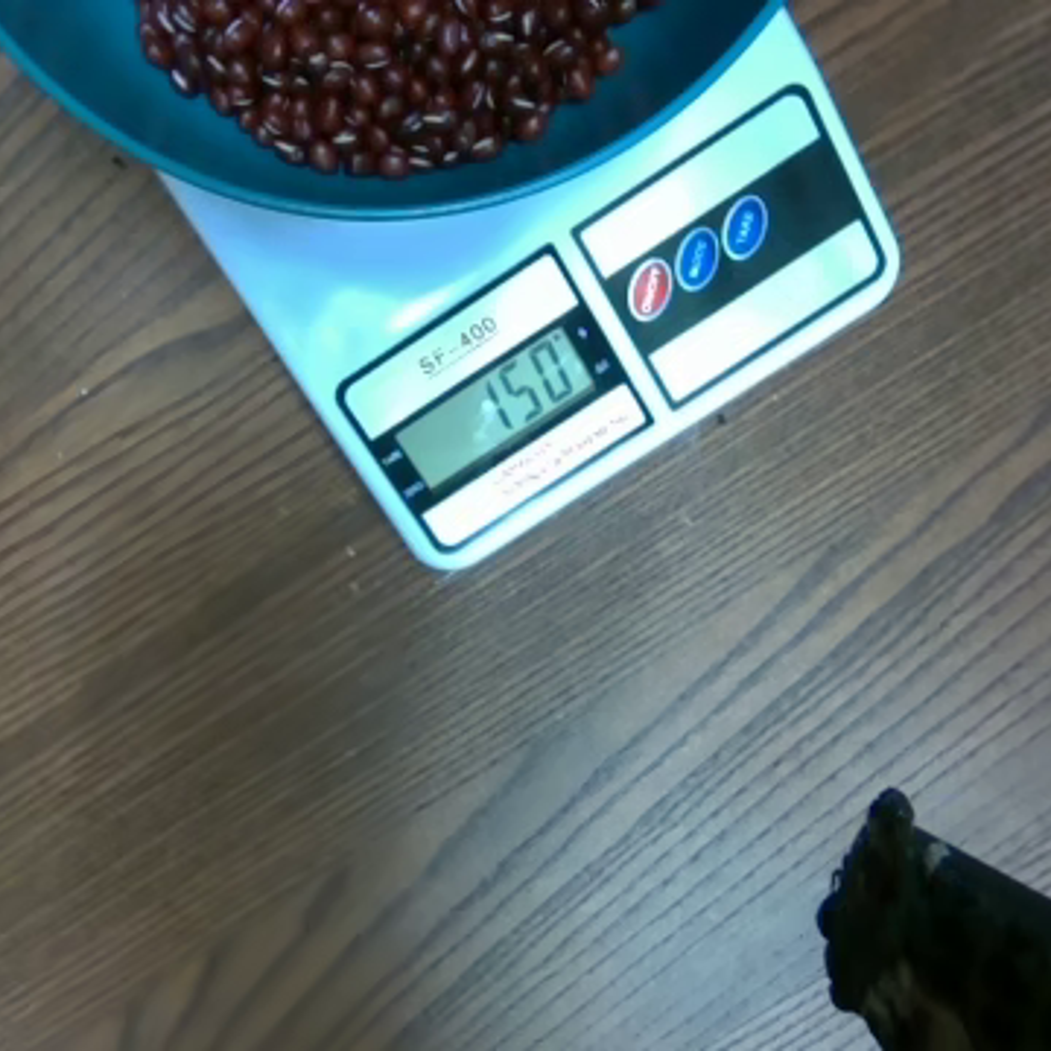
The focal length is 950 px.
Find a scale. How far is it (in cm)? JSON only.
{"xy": [515, 337], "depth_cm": 24.8}
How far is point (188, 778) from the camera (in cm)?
28.9
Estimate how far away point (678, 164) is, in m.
0.240
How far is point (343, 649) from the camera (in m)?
0.283
